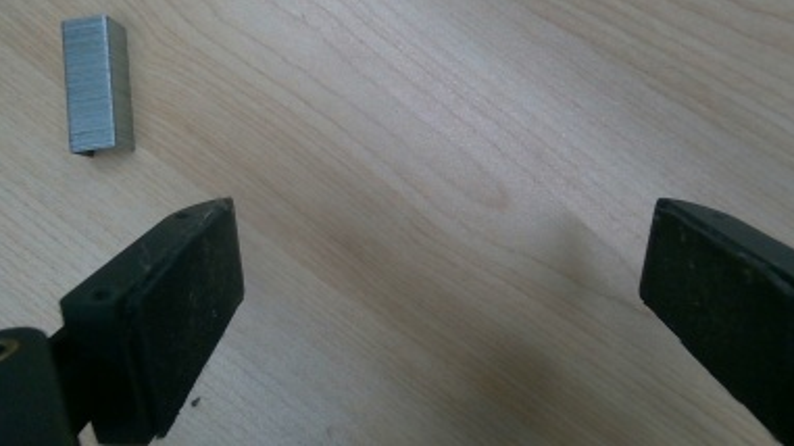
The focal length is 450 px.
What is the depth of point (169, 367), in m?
0.07
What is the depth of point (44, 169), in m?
0.12
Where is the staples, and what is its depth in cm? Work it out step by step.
Pixel: (96, 82)
Edge pixels: (92, 17), (102, 148)
Size in pixels = sqrt((102 - 92)**2 + (148 - 17)**2) = 131 px
Actual size ~ 3.5 cm
Depth = focal length * actual size / size in pixels = 450 * 3.5 / 131 = 12.0 cm
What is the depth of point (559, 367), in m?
0.11
